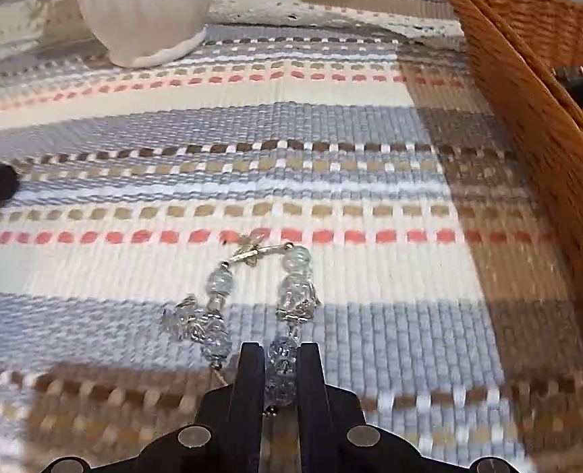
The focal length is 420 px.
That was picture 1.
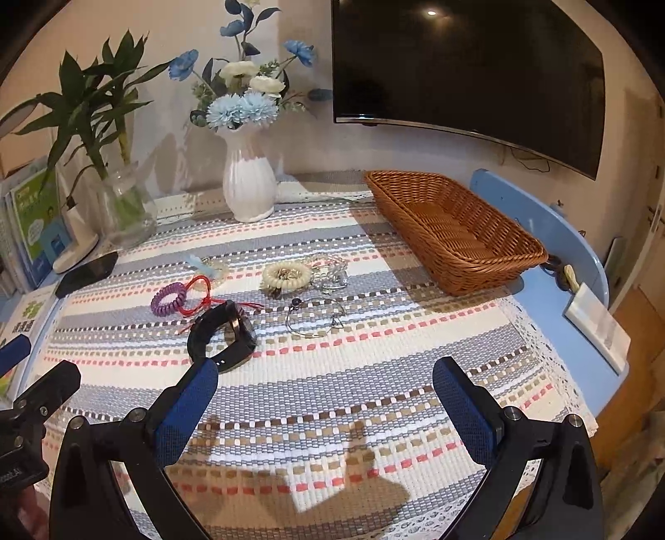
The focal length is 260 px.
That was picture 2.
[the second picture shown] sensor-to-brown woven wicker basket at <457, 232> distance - 371 millimeters
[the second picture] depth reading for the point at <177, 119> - 379 millimeters
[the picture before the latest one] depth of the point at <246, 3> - 296 millimeters
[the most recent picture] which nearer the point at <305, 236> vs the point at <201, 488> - the point at <201, 488>
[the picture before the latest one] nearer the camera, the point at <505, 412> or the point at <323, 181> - the point at <505, 412>
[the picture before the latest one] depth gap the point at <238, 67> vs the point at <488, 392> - 130 millimeters
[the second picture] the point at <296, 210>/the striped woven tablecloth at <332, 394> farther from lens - the point at <296, 210>
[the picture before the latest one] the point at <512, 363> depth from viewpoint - 130 millimeters
